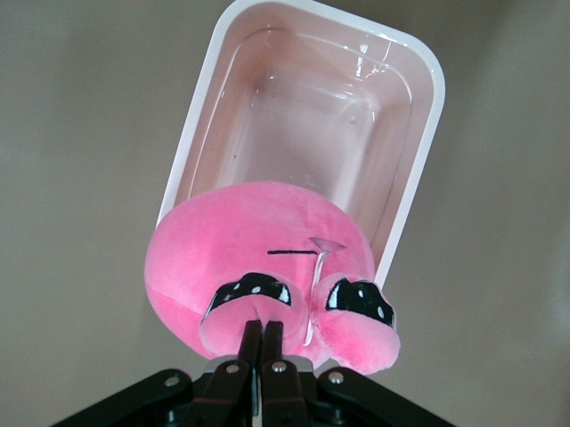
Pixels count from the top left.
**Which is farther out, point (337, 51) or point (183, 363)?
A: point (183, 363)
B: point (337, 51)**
A

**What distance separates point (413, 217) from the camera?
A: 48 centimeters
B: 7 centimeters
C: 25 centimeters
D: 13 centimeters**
A

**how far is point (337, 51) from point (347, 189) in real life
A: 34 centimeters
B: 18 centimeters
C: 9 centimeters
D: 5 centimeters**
B

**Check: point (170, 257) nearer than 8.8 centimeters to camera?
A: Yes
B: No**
B

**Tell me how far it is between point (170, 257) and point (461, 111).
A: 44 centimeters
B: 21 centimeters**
A

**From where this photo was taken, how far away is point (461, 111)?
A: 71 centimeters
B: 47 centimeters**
B

